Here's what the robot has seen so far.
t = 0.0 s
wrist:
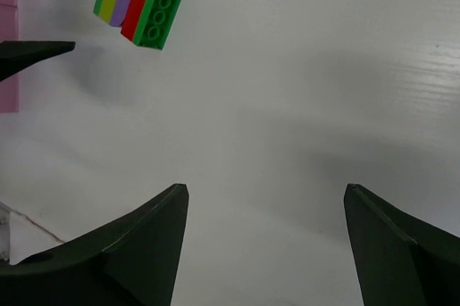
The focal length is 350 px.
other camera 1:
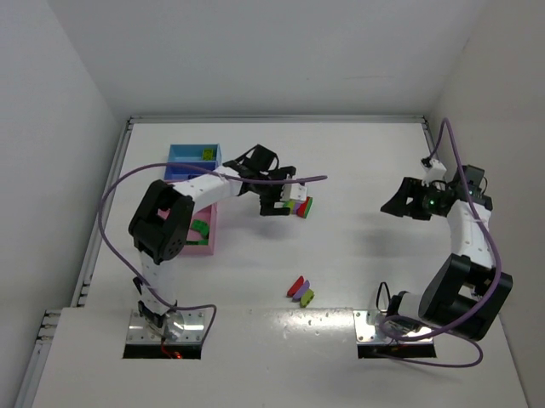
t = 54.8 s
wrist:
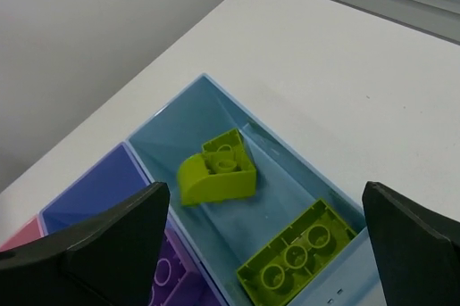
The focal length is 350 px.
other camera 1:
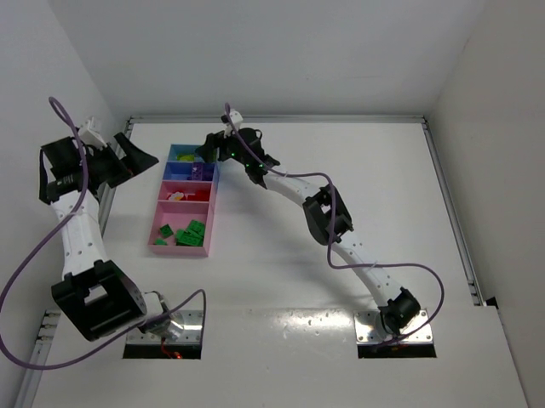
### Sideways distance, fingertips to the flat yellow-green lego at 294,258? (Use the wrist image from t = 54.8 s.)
1.5 centimetres right

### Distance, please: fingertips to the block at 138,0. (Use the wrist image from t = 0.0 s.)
26.3 centimetres

